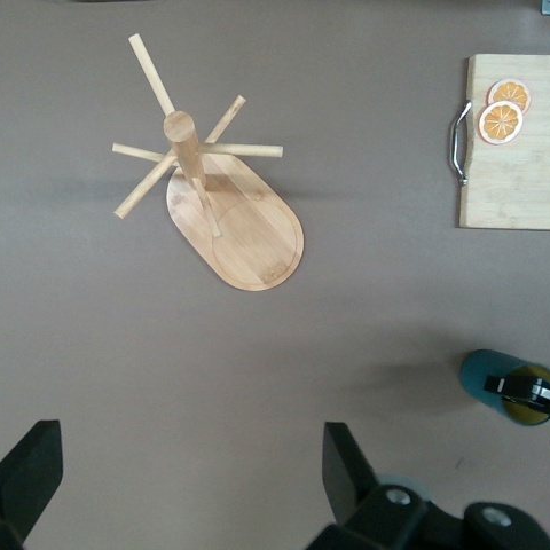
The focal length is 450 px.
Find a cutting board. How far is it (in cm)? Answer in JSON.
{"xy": [512, 191], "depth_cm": 62.0}
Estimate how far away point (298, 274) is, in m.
0.642
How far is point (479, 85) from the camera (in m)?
0.609
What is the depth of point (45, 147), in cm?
62.8
